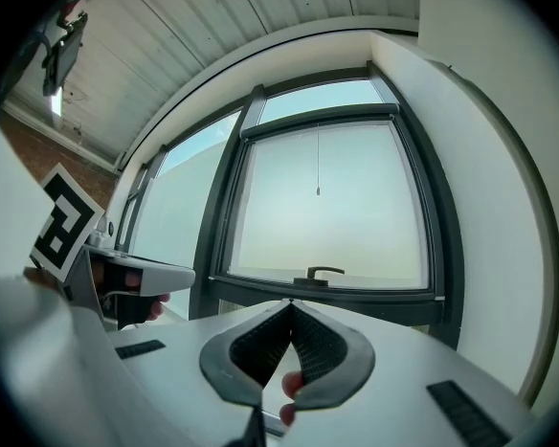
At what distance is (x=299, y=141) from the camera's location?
716 millimetres

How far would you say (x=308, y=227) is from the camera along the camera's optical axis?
1.809 feet

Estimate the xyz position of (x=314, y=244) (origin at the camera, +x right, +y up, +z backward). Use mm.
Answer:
(130, -78, -522)

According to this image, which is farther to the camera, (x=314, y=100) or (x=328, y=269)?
(x=314, y=100)

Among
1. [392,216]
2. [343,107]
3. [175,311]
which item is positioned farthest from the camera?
[175,311]

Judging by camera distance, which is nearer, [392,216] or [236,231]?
[392,216]

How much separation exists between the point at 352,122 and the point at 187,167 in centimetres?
131.1

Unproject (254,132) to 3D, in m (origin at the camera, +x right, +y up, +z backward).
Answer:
(-0.147, 0.506, -0.733)

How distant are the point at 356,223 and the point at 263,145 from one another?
690mm

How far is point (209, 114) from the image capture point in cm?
130.5

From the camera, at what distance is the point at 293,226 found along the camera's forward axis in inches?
22.80

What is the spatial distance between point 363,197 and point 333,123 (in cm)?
39.1

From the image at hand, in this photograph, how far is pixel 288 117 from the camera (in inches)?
25.90

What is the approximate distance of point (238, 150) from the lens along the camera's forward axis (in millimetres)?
753

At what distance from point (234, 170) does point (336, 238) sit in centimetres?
58.2

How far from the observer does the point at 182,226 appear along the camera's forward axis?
90.7 cm

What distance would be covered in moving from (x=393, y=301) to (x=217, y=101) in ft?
6.305

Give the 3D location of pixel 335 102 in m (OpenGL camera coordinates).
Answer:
(0.338, 0.769, -0.723)

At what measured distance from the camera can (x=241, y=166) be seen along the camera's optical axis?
741 mm

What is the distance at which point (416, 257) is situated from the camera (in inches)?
14.00

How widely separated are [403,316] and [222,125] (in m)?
1.741

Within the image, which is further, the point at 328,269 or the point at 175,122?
the point at 175,122

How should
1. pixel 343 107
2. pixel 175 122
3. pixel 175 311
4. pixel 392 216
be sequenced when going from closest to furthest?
pixel 392 216 < pixel 343 107 < pixel 175 311 < pixel 175 122
